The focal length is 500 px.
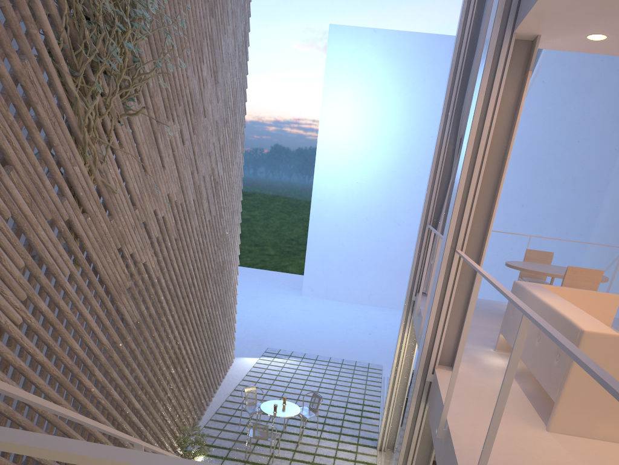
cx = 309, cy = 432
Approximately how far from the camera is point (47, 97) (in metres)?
1.62

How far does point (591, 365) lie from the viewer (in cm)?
63

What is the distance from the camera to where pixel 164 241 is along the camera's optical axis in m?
3.14

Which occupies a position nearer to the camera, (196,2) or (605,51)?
(605,51)

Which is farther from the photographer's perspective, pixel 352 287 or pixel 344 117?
pixel 352 287

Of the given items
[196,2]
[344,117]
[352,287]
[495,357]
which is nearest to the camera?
[495,357]

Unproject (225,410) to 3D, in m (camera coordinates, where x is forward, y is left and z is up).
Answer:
(4.82, 0.82, 0.21)

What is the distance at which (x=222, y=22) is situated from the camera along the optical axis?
369 cm

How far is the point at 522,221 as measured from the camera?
8977 mm

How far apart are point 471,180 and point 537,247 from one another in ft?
27.8

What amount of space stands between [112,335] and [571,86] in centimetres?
926

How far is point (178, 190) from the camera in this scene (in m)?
3.10

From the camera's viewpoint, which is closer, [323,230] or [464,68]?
[464,68]

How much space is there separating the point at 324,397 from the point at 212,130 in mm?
2667

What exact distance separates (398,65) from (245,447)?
770 centimetres

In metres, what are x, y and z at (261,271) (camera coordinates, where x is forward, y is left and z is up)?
(12.28, 1.19, 3.97)

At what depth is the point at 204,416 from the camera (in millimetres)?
4672

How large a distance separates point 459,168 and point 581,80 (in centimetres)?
859

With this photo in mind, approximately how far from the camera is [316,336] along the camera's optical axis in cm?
758

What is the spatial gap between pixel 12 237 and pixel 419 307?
2.46 metres

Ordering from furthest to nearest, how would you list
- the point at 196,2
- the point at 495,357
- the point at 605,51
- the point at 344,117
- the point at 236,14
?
the point at 344,117
the point at 236,14
the point at 196,2
the point at 495,357
the point at 605,51

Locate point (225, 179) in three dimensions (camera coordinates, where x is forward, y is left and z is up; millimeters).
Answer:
(4427, 751, 2251)

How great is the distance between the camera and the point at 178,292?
11.1 feet
